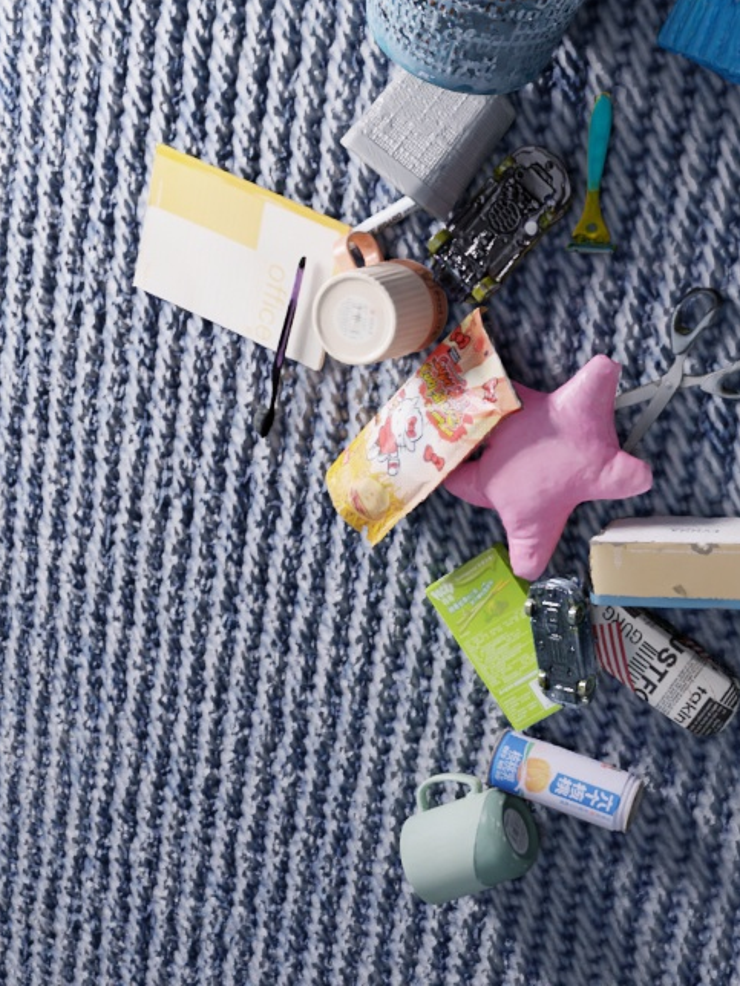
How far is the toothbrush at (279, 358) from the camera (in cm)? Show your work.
Edges: (306, 261), (259, 436)
Physical size across the line of sight ≈ 16.5 cm
Size in the image = √((306 − 259)² + (436 − 261)²) = 181 px
Focal length ≈ 1410 px
Distance from the camera = focal length × physical size ÷ size in the image = 1410 × 16.5 ÷ 181 = 128.5 cm
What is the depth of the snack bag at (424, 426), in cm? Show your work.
Edges: (498, 355), (339, 515)
Physical size across the line of sight ≈ 19.6 cm
Size in the image = √((498 − 339)² + (515 − 355)²) = 226 px
Distance from the camera = focal length × physical size ÷ size in the image = 1410 × 19.6 ÷ 226 = 122.3 cm
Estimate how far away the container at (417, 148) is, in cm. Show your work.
Edges: (343, 136), (503, 135)
Physical size across the line of sight ≈ 13.2 cm
Size in the image = √((503 − 343)² + (136 − 135)²) = 160 px
Distance from the camera = focal length × physical size ÷ size in the image = 1410 × 13.2 ÷ 160 = 116.3 cm
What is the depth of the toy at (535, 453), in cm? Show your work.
Edges: (452, 494), (619, 365)
Physical size across the line of sight ≈ 18.0 cm
Size in the image = √((619 − 452)² + (494 − 365)²) = 211 px
Distance from the camera = focal length × physical size ÷ size in the image = 1410 × 18.0 ÷ 211 = 120.3 cm
